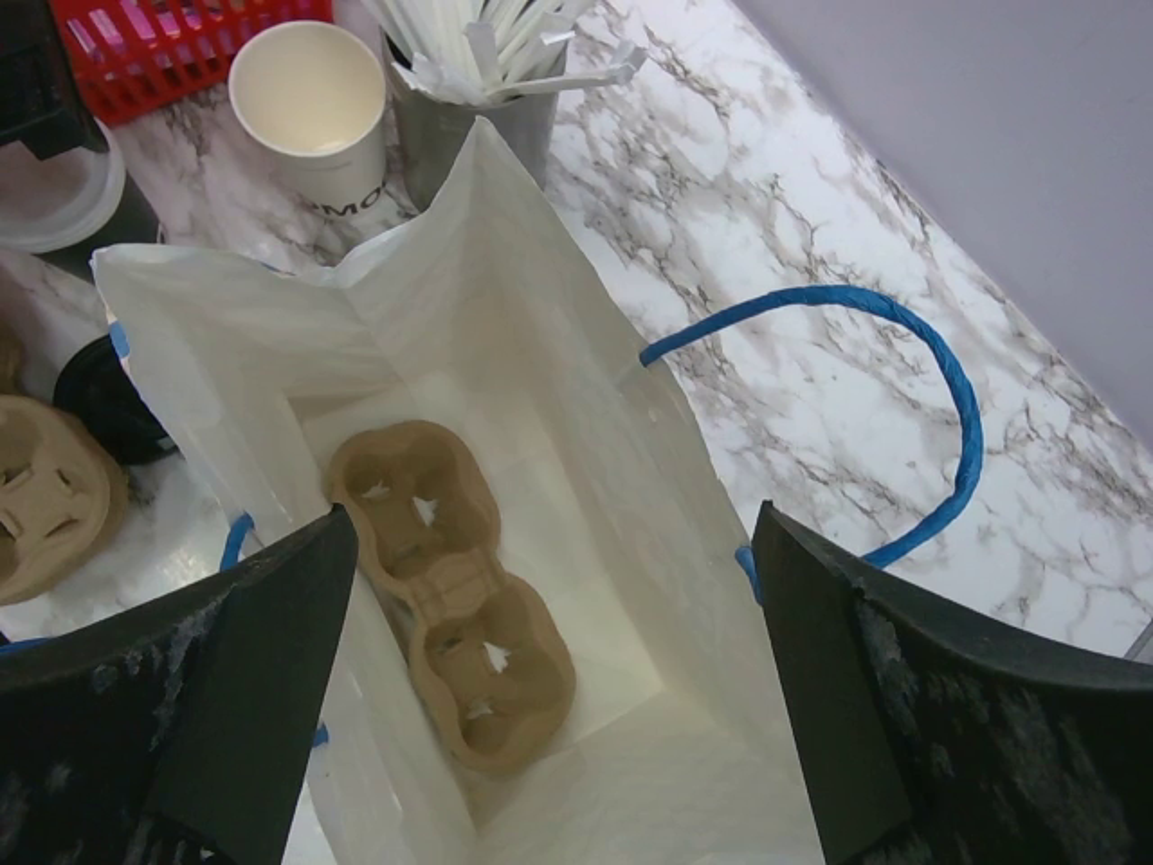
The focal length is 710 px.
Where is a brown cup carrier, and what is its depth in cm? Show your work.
Pixel: (490, 665)
Endpoints: (375, 431), (534, 756)
Size in the image = √((534 − 375)² + (756 − 431)²) = 362 px
Real size ≈ 22.0 cm
Depth = focal length × real size ÷ size in the image = 710 × 22.0 ÷ 362 = 43.1 cm
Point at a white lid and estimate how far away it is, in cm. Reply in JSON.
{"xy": [58, 199], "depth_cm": 37.1}
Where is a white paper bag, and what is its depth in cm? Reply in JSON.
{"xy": [550, 368], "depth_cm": 33.8}
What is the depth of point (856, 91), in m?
0.565
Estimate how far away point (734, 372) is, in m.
0.538
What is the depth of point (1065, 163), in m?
0.474
